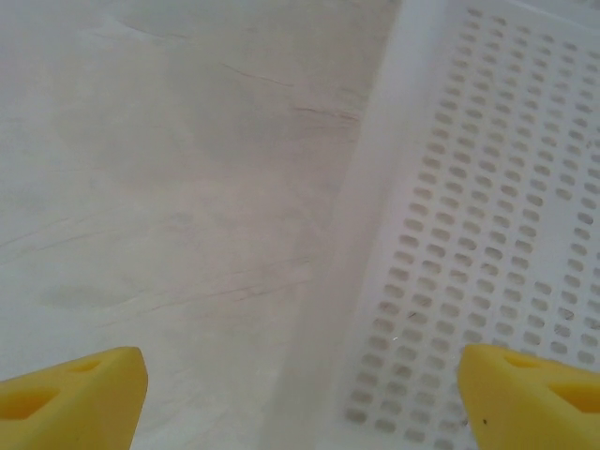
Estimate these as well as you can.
Query: Determine if the white basket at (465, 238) is positioned left of the end effector. (yes/no)
Result: No.
Query: Would moving the gripper 300 millimeters in its pointing direction leave it still before the white basket? (yes/no)
Result: No.
